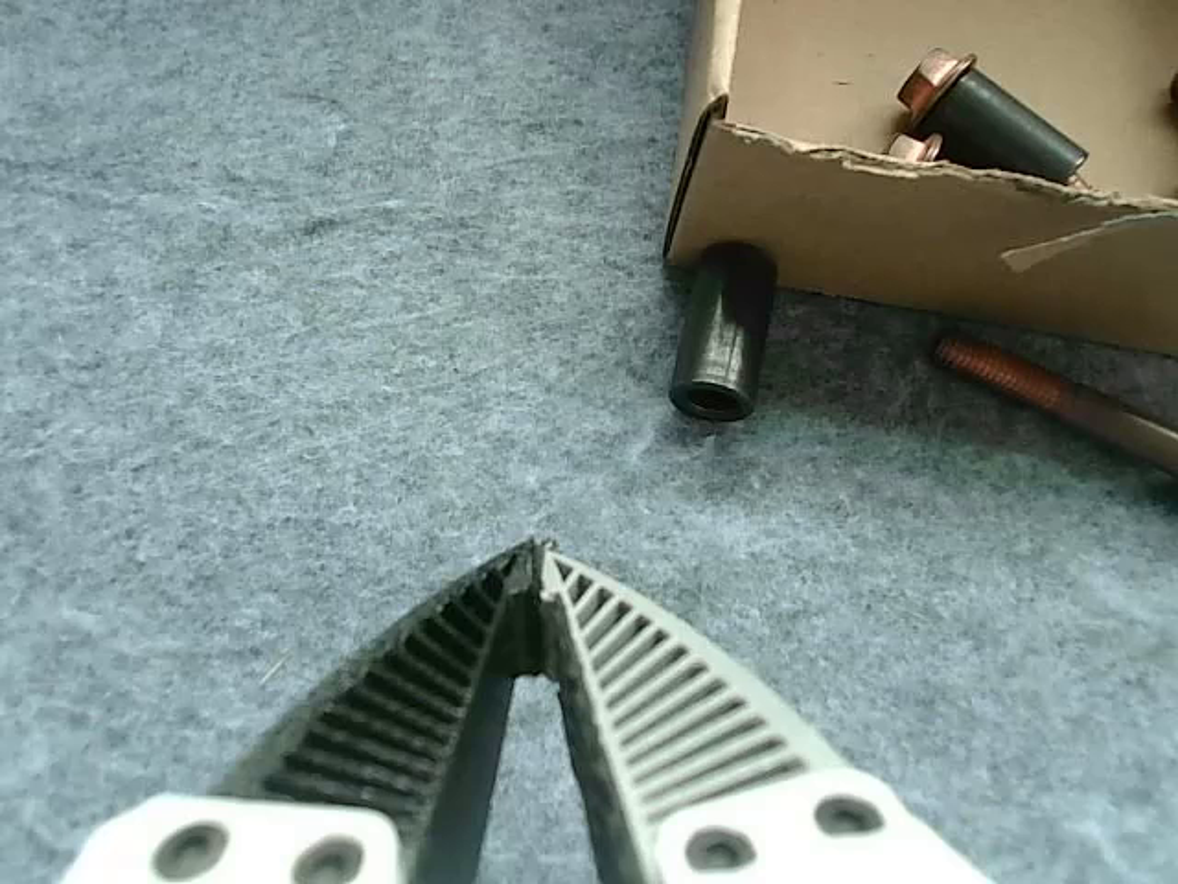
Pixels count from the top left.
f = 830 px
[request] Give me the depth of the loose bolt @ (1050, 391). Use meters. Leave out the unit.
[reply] 0.177
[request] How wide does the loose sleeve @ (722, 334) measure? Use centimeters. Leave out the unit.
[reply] 1.7
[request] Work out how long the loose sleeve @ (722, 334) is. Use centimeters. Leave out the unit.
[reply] 3.9
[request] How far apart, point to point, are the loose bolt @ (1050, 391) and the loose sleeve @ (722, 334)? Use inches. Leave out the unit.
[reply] 2.8
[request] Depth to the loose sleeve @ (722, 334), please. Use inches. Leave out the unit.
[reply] 6.7
